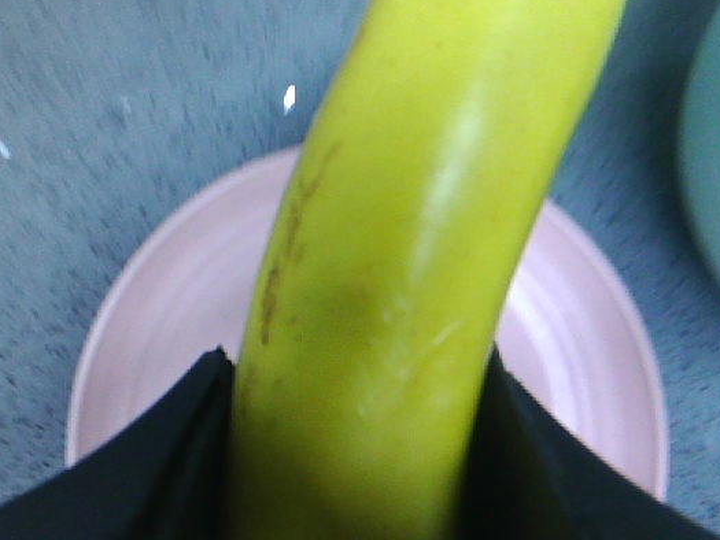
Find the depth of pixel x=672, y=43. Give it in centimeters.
26.8
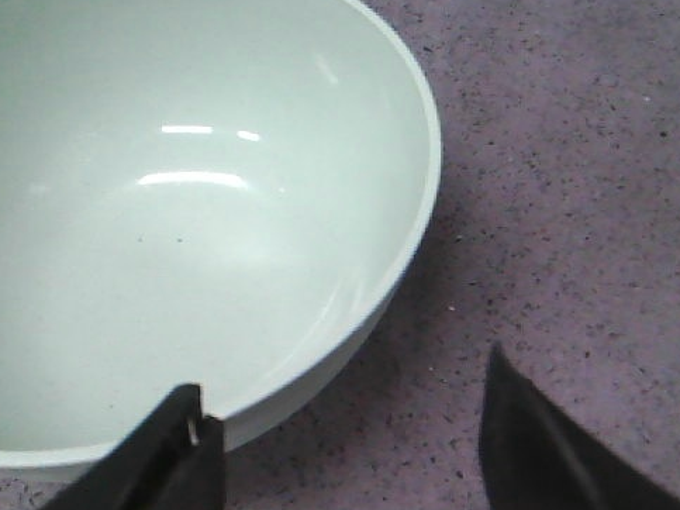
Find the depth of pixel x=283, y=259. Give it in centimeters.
27.9
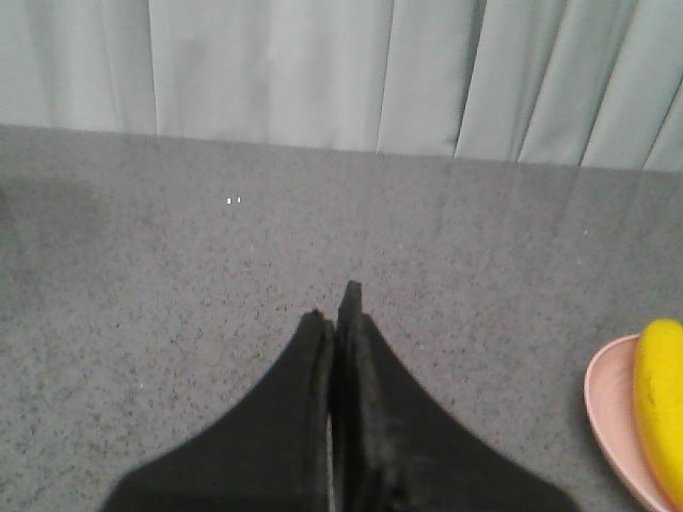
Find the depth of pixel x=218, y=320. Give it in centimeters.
43.6
